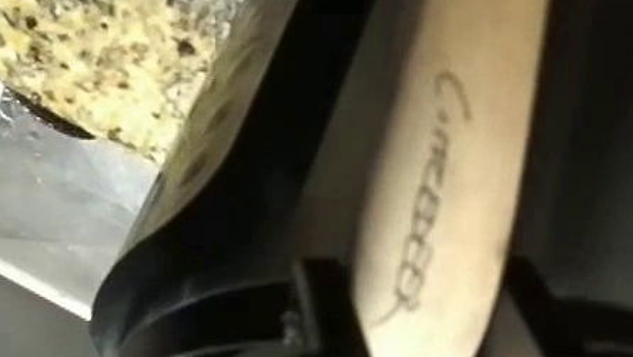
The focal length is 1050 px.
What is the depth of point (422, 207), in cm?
14.7
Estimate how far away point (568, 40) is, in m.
0.228
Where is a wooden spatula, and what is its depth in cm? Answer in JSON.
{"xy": [438, 212], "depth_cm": 14.6}
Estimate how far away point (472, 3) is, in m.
0.145
